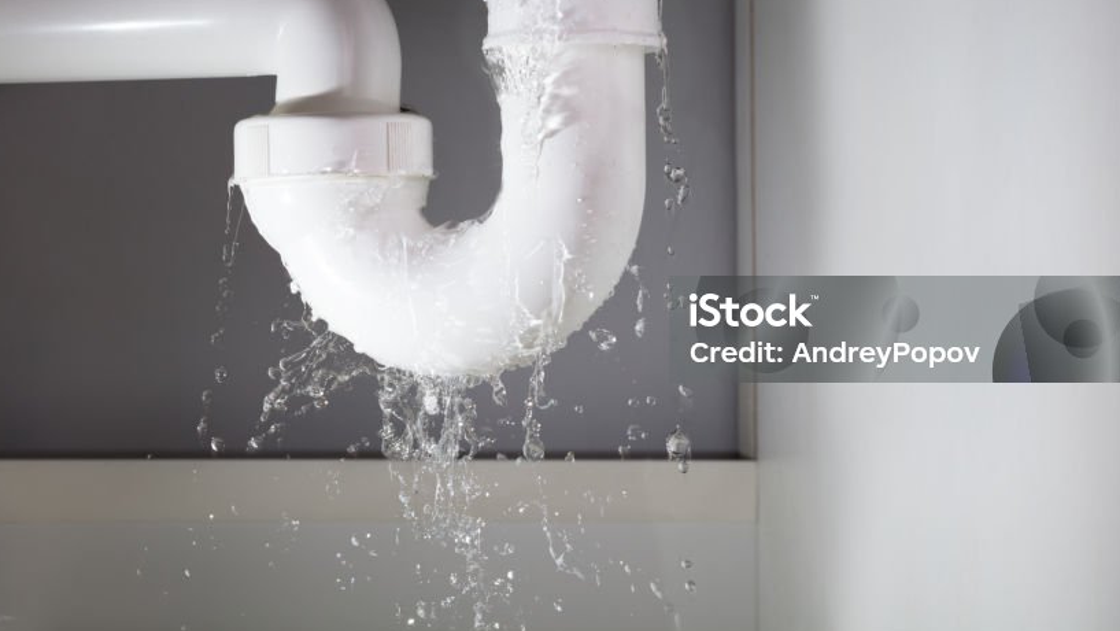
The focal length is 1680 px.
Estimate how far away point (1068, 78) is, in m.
0.412
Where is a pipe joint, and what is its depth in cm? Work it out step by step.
Location: (575, 7)
Edges: (488, 7), (658, 8)
Span in the image = sqrt((658 - 488)^2 + (8 - 7)^2) = 170 px
Real span: about 5.2 cm
Depth = focal length * real span / span in the image = 1680 * 5.2 / 170 = 51.4 cm
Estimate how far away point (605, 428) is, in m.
0.717
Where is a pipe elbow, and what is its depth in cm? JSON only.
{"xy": [315, 21], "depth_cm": 53.2}
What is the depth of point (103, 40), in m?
0.552
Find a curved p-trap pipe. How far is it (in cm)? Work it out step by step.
Location: (533, 206)
Edges: (328, 324), (655, 41)
Span in the image = sqrt((655 - 328)^2 + (324 - 41)^2) = 432 px
Real span: about 13.5 cm
Depth = focal length * real span / span in the image = 1680 * 13.5 / 432 = 52.5 cm
